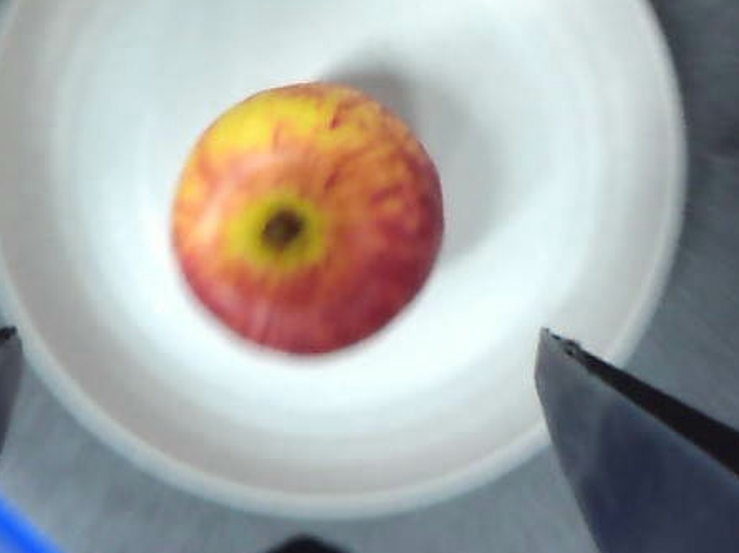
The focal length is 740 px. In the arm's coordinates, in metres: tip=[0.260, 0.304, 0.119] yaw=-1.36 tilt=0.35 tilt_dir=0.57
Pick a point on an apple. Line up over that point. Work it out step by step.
Apple: at (309, 216)
Where the gripper would land: (317, 306)
Offset right in the image ≈ -0.003 m
Offset up in the image ≈ 0.021 m
Image right, in the arm's axes = (cos(yaw), sin(yaw)) = (cos(-1.36), sin(-1.36)) = (0.209, -0.978)
Image up, in the arm's axes = (-sin(yaw), cos(yaw)) = (0.978, 0.209)
Move = offset right × image right + offset up × image up = -0.003 × (0.209, -0.978) + 0.021 × (0.978, 0.209) = (0.020, 0.007) m
New position = tip + move = (0.260, 0.304) + (0.020, 0.007) = (0.280, 0.311) m
Distance to move = √(0.020² + 0.007²) = 0.021 m
Lined up already (within 0.02 m)? 0.021 ≥ 0.02, so no
